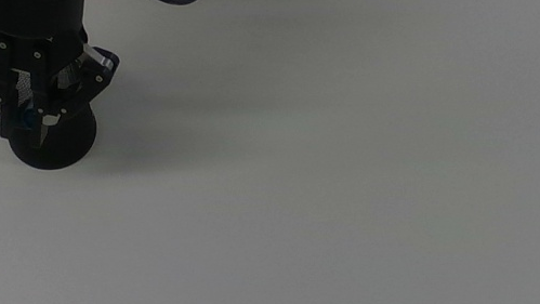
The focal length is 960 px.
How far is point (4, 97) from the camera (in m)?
0.735
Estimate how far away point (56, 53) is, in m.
0.692
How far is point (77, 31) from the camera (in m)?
0.683
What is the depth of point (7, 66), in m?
0.704
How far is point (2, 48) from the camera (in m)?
0.688
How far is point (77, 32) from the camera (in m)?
0.683
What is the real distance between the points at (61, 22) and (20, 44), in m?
0.052
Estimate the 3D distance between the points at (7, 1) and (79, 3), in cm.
5.1
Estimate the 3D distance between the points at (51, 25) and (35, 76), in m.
0.062
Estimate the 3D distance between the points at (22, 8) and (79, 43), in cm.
6.0
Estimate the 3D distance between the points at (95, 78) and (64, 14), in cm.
6.2
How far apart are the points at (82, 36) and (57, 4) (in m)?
0.056
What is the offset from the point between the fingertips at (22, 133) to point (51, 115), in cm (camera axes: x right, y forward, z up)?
2.9, -2.9, 1.4
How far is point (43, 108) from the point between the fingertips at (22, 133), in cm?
5.1
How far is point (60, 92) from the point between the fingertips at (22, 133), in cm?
5.8
